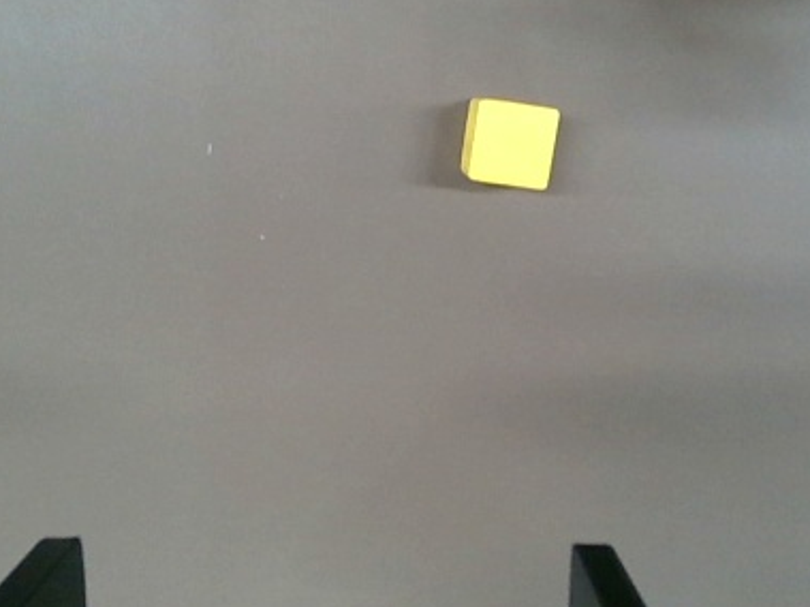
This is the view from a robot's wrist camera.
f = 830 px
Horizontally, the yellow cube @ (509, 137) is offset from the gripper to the right.
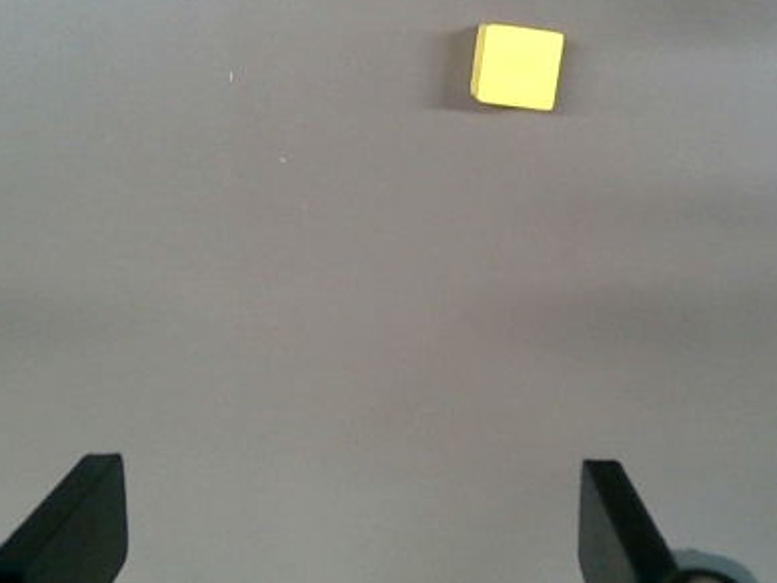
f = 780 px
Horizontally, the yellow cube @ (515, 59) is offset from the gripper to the right.
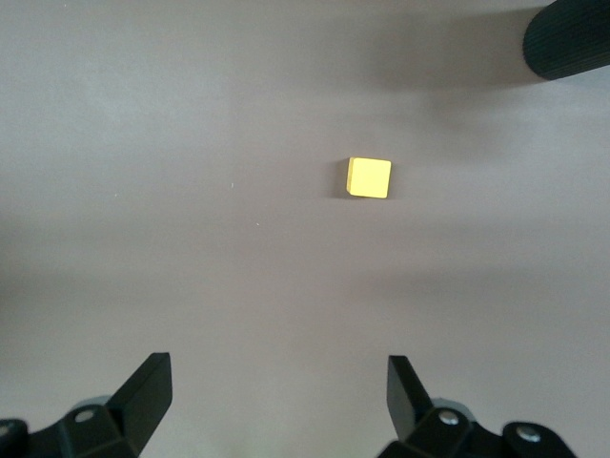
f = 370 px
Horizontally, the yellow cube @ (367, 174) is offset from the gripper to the right.
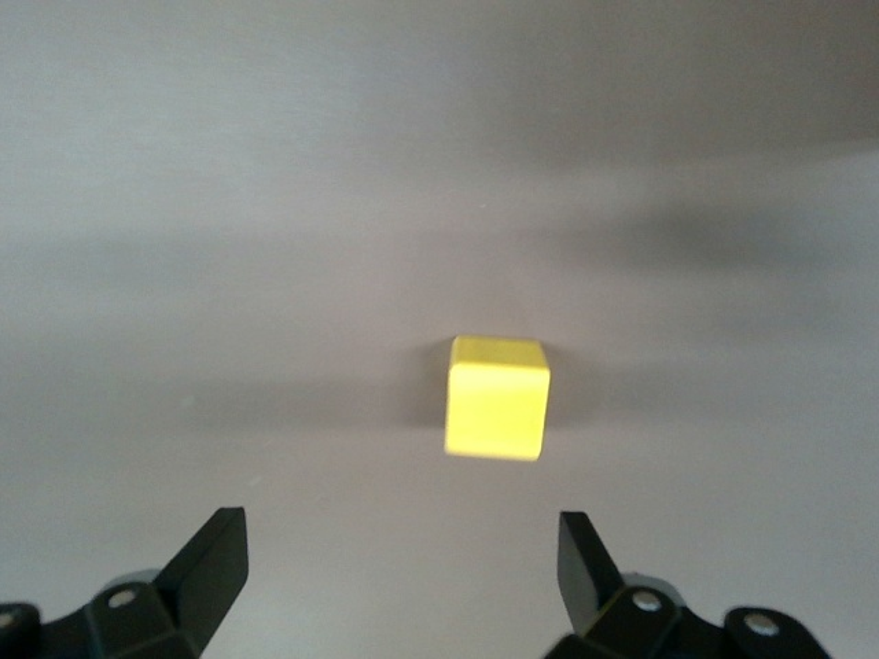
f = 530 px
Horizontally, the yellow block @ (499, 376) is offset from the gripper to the right.
